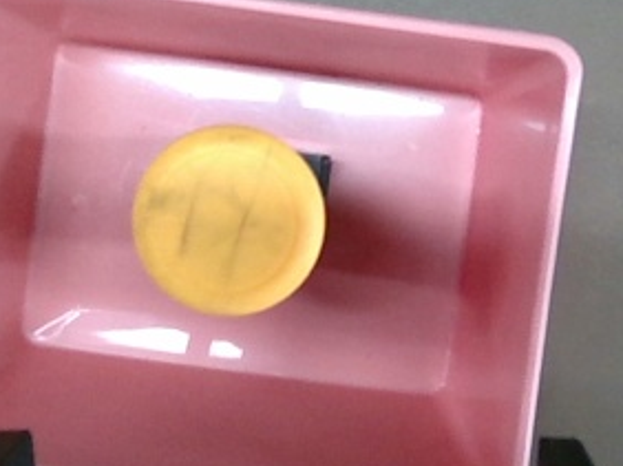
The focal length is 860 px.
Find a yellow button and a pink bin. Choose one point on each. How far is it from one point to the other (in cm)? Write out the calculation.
Yellow button: at (226, 217), depth ≈ 16.9 cm
Pink bin: at (520, 279), depth ≈ 19.6 cm
Difference across the image ≈ 6.6 cm
Depth difference = 19.6 − 16.9 = 2.7 cm
Distance = √(difference across the image² + depth difference²) = √(6.6² + 2.7²) = 7.1 cm
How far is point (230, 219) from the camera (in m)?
0.169
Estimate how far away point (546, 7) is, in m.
0.251
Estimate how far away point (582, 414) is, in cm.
25.4
